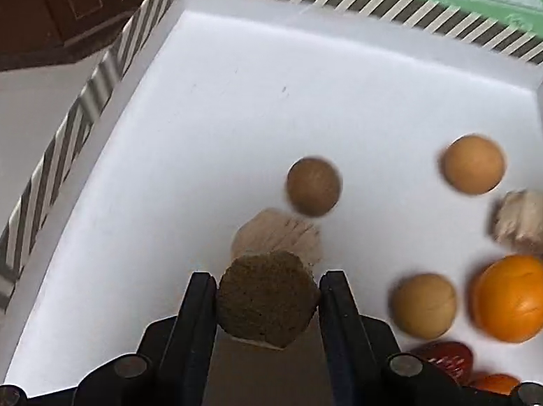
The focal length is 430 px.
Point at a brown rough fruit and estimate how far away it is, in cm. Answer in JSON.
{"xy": [312, 180], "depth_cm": 16.3}
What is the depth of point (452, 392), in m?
0.068
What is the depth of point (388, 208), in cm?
17.6
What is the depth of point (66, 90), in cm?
130.0
